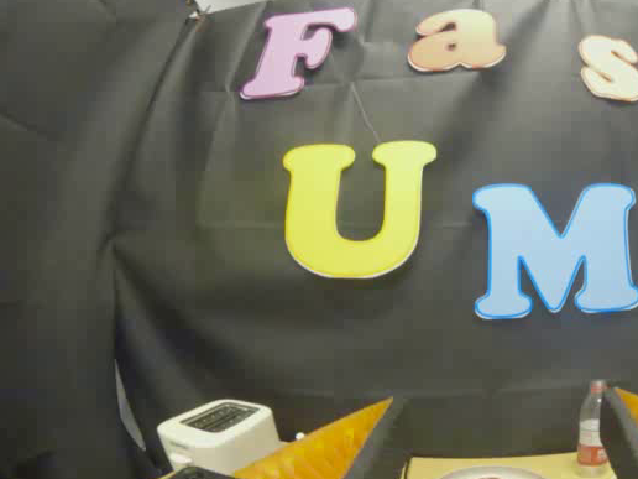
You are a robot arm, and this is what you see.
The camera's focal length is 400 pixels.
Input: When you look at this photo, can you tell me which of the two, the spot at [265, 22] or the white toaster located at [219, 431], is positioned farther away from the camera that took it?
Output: The spot at [265, 22].
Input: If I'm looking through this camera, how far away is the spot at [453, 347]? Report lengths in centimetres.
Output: 77.4 centimetres.
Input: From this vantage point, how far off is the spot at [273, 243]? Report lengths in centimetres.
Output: 93.4 centimetres.
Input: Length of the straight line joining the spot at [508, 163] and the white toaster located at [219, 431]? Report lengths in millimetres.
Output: 863 millimetres.
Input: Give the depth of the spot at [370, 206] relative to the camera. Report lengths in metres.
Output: 0.889 metres.
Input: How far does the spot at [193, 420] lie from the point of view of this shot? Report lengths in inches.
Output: 25.2 inches.
